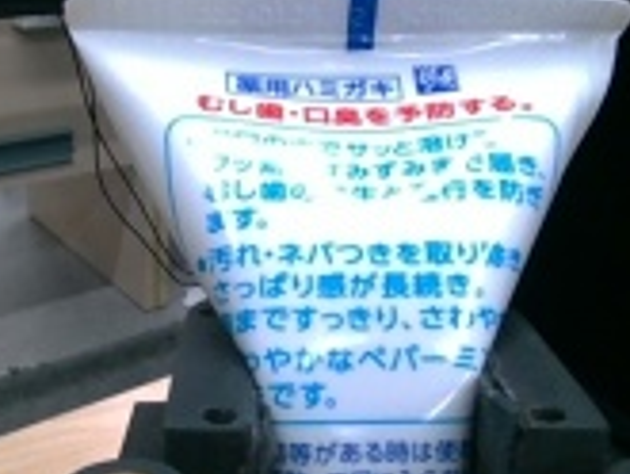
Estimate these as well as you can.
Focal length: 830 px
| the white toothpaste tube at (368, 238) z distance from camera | 8.5 centimeters |
